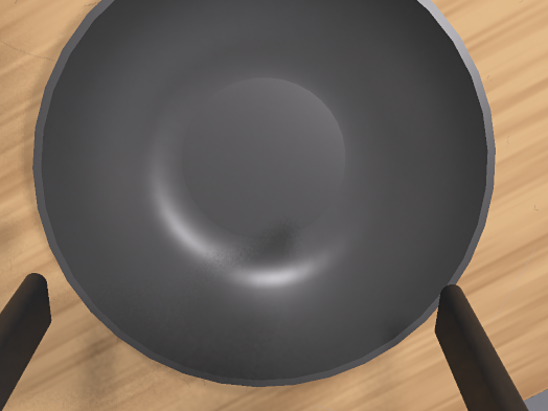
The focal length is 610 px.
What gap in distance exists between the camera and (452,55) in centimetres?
22.1

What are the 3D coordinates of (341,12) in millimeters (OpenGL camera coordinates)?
(26, 74, -233)

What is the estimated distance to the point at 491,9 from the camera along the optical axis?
25.4cm

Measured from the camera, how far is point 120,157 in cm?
24.8

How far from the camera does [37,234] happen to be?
267mm

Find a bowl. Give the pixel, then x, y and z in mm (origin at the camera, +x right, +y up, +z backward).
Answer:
(264, 160), at (-4, 19, -260)

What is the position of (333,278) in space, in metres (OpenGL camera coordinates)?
(0.026, -0.032, -0.267)

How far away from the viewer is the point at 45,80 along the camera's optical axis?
0.822 ft

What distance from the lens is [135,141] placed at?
9.85 inches

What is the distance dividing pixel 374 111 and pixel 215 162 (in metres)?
0.070

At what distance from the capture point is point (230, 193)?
0.864 feet

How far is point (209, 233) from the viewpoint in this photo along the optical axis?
0.876ft
